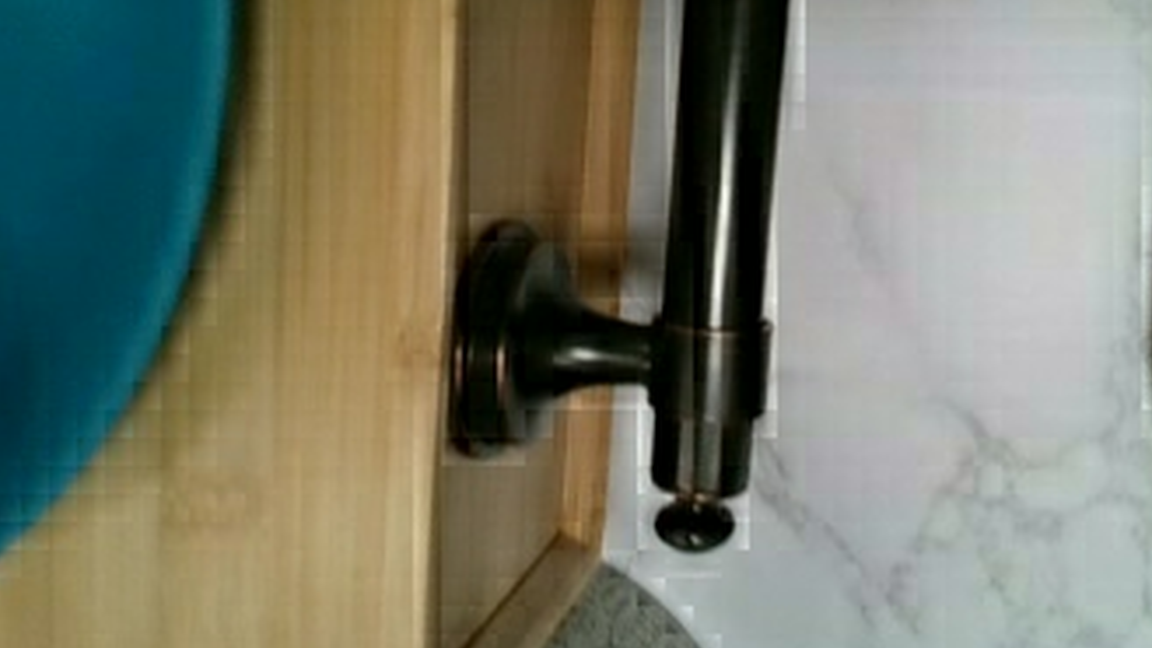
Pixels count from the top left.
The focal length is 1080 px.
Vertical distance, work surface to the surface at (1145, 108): 0.0 cm
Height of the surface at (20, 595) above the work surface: 13.1 cm
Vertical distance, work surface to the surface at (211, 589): 13.1 cm
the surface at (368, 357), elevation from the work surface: 13.1 cm
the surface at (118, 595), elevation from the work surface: 13.1 cm
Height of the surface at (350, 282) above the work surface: 13.1 cm
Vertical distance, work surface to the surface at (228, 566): 13.1 cm
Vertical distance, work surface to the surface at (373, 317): 13.1 cm
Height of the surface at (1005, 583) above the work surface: 0.0 cm
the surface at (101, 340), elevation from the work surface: 14.9 cm
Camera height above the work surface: 30.2 cm
